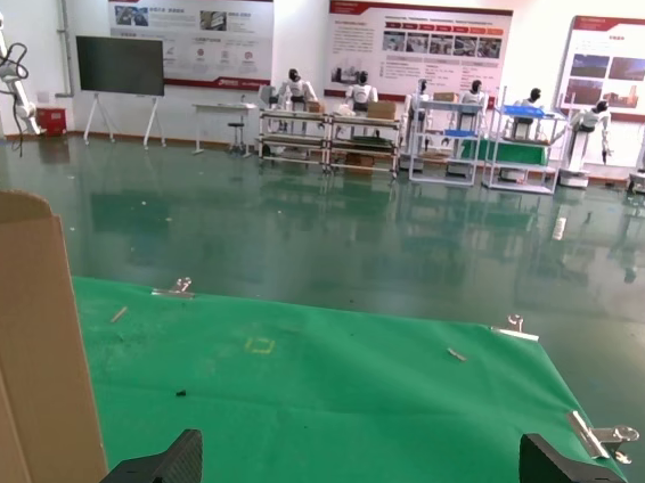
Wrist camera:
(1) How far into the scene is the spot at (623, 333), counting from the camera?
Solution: 2.15 metres
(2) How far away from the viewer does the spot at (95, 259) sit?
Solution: 2.77 metres
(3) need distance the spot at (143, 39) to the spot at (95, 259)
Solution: 4.22 metres
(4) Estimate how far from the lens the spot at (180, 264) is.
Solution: 2.82 metres
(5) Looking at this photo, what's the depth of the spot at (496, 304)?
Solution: 2.41 metres
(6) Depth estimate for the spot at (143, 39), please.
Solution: 5.86 metres
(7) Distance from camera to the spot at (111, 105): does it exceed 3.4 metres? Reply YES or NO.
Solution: YES
